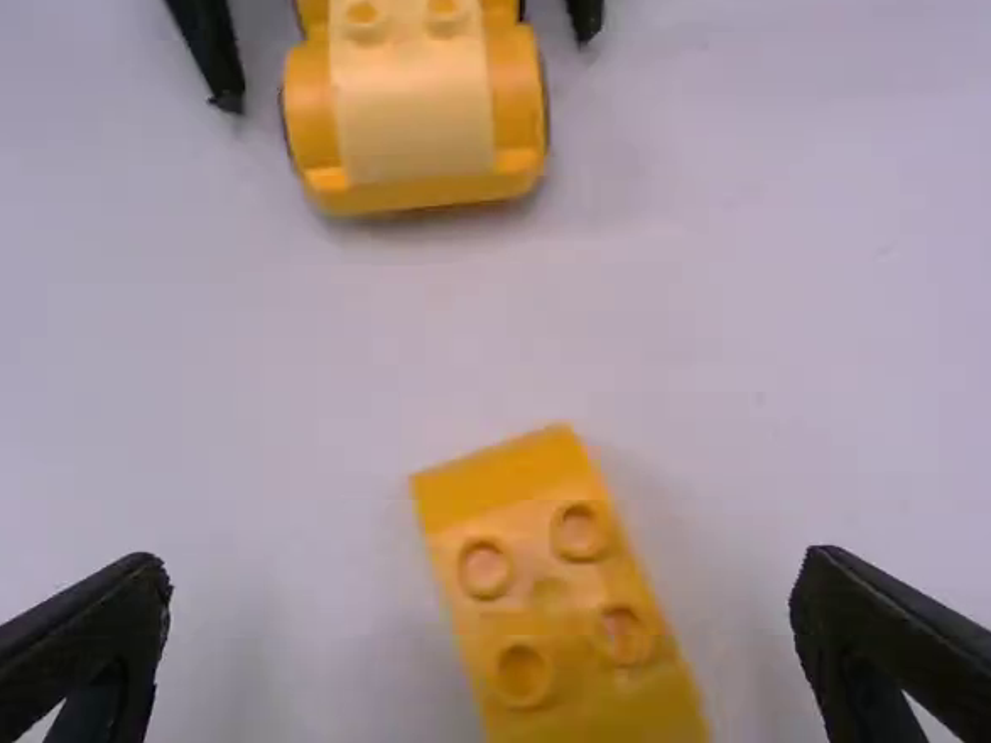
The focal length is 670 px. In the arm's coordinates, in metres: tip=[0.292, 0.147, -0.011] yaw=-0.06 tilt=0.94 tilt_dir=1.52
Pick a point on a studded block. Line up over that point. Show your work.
Studded block: at (556, 610)
Where the gripper would land: (487, 596)
Offset right in the picture ≈ 0.010 m
Offset up in the picture ≈ -0.002 m
Picture right, in the arm's axes = (cos(yaw), sin(yaw)) = (cos(-0.06), sin(-0.06)) = (0.998, -0.060)
Picture up, in the arm's axes = (-sin(yaw), cos(yaw)) = (0.060, 0.998)
Move = offset right × picture right + offset up × picture up = 0.010 × (0.998, -0.060) + (-0.002) × (0.060, 0.998) = (0.010, -0.003) m
Goal = tip + move = (0.292, 0.147) + (0.010, -0.003) = (0.302, 0.144) m
Distance to move = √(0.010² + (-0.003)²) = 0.010 m
Already lined up (within 0.02 m)? 0.010 < 0.02, so yes
